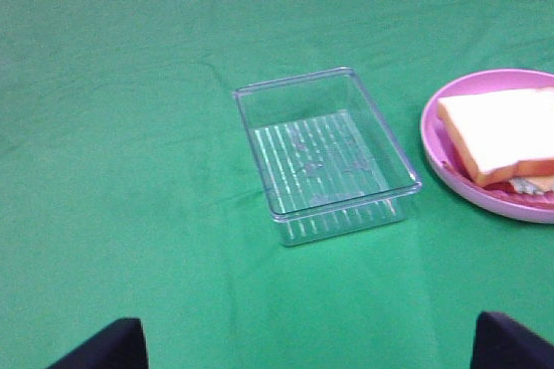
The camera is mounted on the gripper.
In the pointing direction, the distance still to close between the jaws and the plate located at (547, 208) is 30.2 cm.
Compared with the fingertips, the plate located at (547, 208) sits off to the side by 21.1 cm right.
